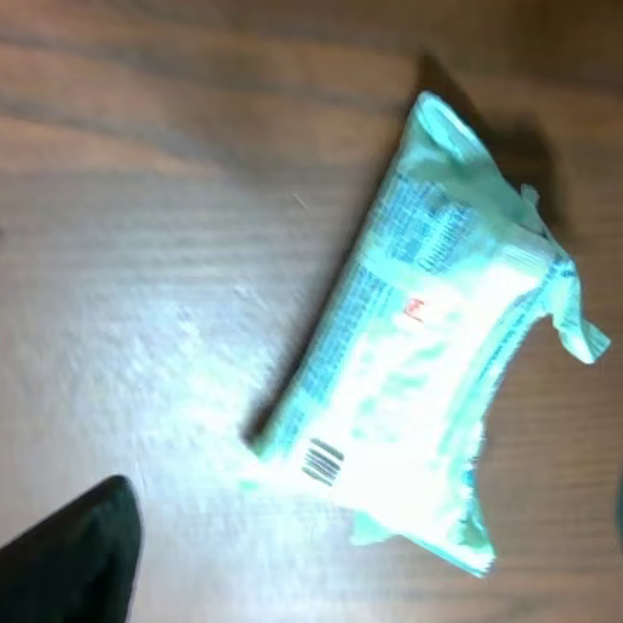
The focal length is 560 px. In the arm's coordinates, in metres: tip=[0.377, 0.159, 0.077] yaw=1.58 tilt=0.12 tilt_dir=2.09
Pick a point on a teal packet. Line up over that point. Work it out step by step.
Teal packet: pixel (459, 274)
Where the gripper would land: (339, 348)
Gap right in the image ≈ 0.030 m
Gap up in the image ≈ 0.025 m
Image right, in the arm's axes = (cos(yaw), sin(yaw)) = (cos(1.58), sin(1.58)) = (-0.009, 1.000)
Image up, in the arm's axes = (-sin(yaw), cos(yaw)) = (-1.000, -0.009)
Move = gap right × image right + gap up × image up = 0.030 × (-0.009, 1.000) + 0.025 × (-1.000, -0.009) = (-0.025, 0.030) m
Goal = tip + move = (0.377, 0.159) + (-0.025, 0.030) = (0.352, 0.189) m
Length of the move = √((-0.025)² + 0.030²) = 0.039 m
Lined up before moving (within 0.02 m)? 0.039 ≥ 0.02, so no
